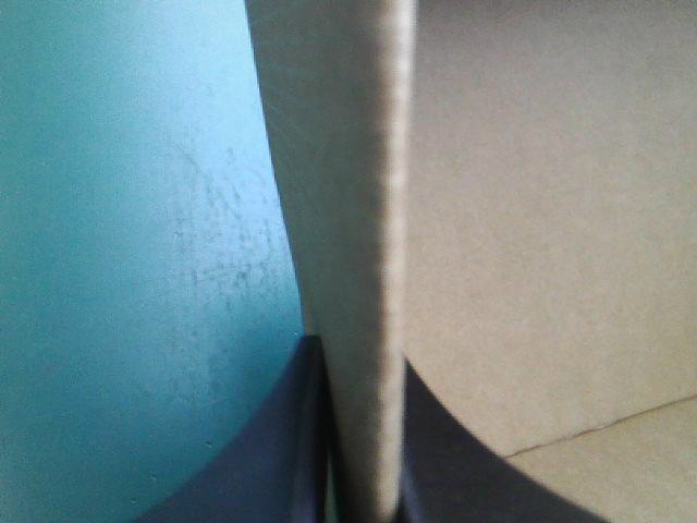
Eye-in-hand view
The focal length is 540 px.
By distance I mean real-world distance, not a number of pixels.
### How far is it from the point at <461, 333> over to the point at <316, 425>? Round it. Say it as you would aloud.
eleven centimetres

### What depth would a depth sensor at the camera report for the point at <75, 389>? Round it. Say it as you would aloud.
twenty-nine centimetres

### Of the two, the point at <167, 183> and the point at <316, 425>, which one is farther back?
the point at <167, 183>

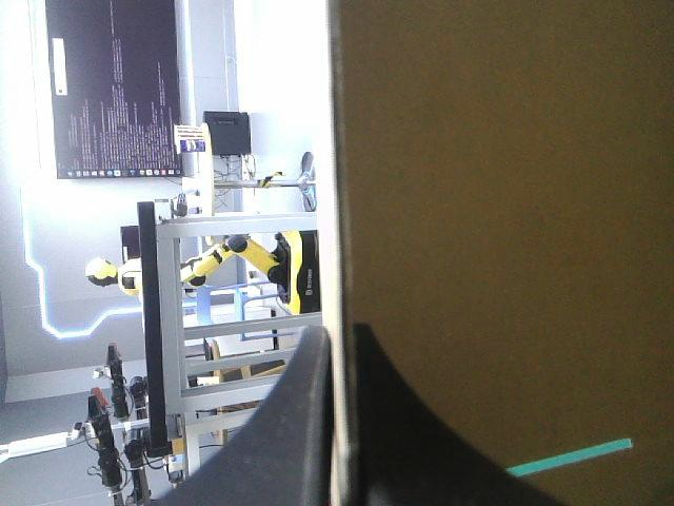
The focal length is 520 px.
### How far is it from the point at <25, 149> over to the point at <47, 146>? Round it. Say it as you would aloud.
fourteen centimetres

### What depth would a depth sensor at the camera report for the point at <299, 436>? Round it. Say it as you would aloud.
seven centimetres

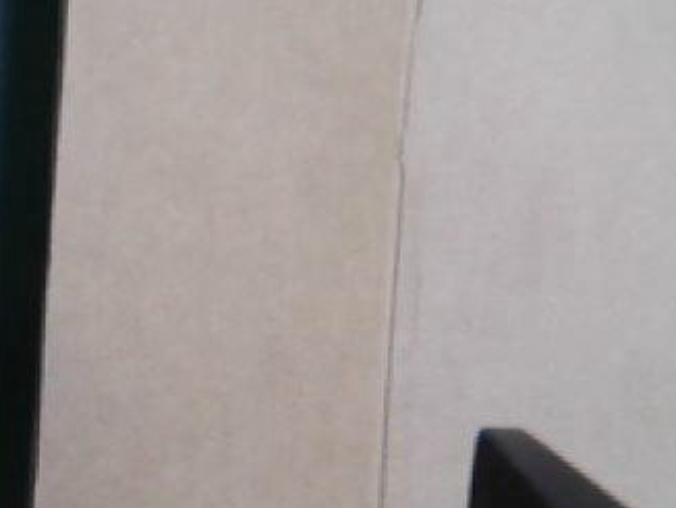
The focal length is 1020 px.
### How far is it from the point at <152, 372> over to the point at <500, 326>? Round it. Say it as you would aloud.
ten centimetres

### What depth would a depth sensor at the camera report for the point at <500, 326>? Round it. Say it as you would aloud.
twenty-seven centimetres

